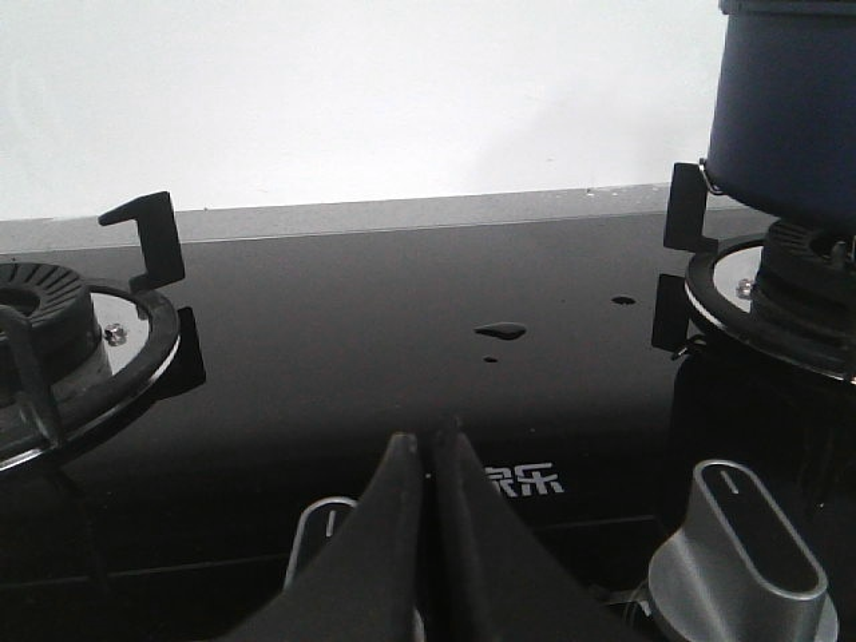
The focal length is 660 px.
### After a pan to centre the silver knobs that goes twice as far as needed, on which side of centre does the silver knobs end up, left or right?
left

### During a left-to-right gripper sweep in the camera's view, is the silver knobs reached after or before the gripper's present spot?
after

